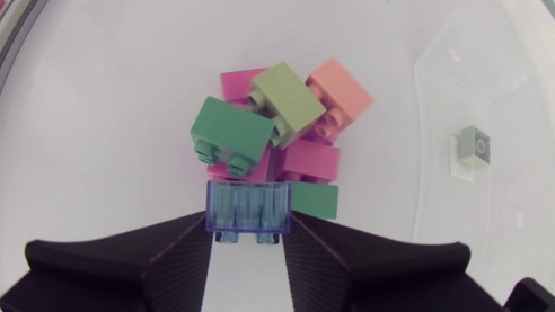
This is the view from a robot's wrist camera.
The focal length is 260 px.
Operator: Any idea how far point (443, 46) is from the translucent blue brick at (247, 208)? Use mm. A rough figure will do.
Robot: 309 millimeters.
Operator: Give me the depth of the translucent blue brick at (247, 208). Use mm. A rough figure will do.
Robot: 91 millimeters.
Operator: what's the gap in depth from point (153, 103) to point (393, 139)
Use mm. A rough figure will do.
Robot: 30 millimeters.
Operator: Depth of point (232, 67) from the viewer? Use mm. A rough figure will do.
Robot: 182 millimeters.
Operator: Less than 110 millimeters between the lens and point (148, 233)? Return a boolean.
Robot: True
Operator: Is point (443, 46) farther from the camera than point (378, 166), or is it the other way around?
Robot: Point (443, 46).
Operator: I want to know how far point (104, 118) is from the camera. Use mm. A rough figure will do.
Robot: 153 millimeters.
